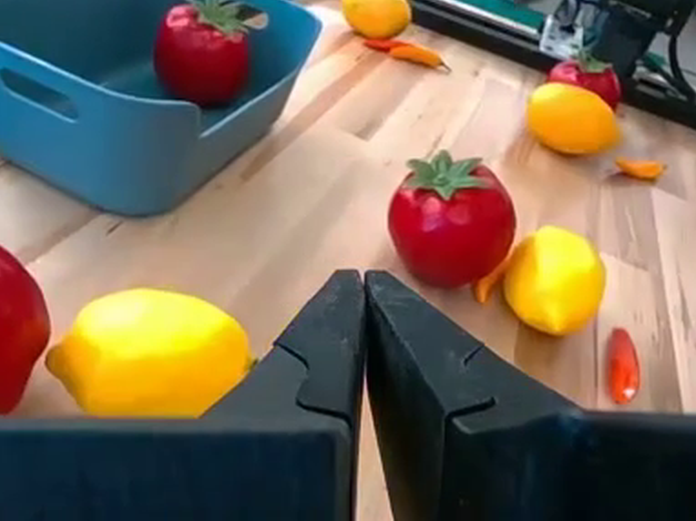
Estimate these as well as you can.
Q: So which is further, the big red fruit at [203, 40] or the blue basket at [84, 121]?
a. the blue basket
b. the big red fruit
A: b. the big red fruit
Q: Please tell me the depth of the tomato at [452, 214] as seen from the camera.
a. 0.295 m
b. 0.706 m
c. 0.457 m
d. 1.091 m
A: a. 0.295 m
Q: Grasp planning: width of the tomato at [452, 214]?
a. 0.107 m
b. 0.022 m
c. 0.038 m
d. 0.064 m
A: d. 0.064 m
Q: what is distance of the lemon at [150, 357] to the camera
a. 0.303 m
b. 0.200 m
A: b. 0.200 m
